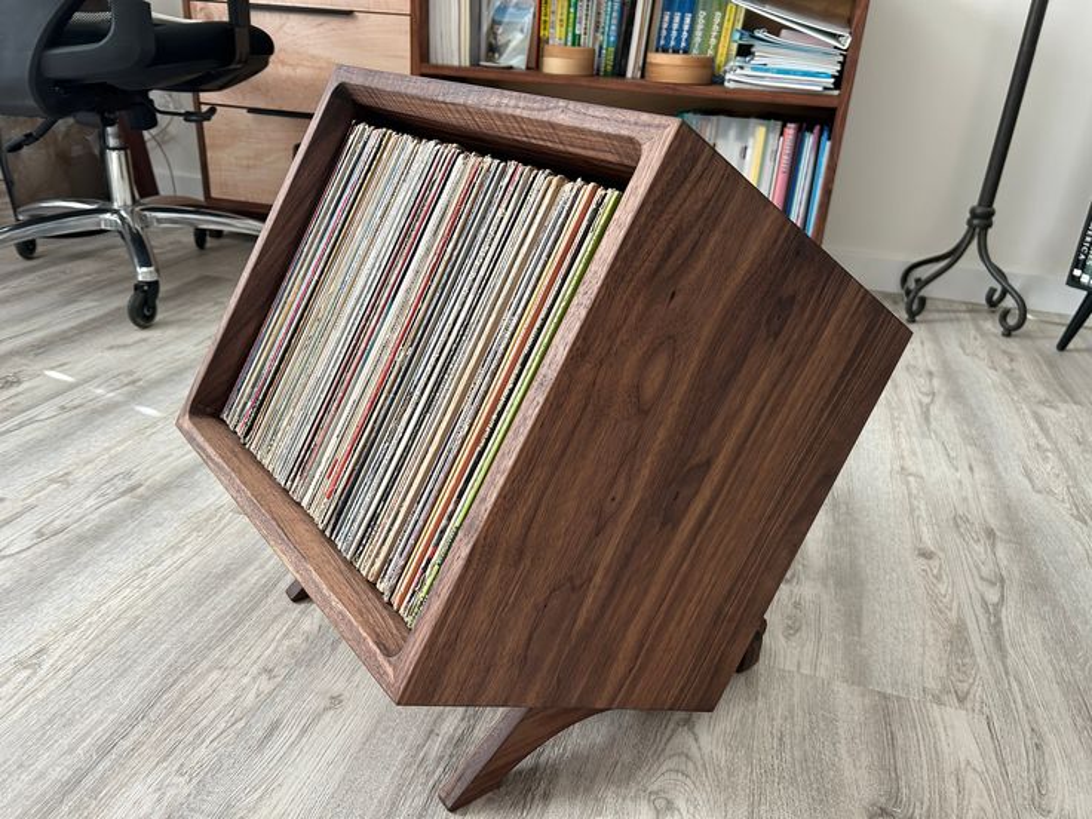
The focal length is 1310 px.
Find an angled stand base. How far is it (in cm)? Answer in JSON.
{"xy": [528, 739], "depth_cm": 122.2}
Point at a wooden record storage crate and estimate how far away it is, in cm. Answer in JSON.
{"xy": [600, 431], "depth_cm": 104.0}
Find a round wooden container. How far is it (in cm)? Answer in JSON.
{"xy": [678, 68], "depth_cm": 228.4}
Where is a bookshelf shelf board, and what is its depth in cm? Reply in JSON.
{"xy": [643, 89], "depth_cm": 230.6}
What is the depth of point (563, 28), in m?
2.36
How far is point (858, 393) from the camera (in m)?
1.15
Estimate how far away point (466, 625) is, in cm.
105.7
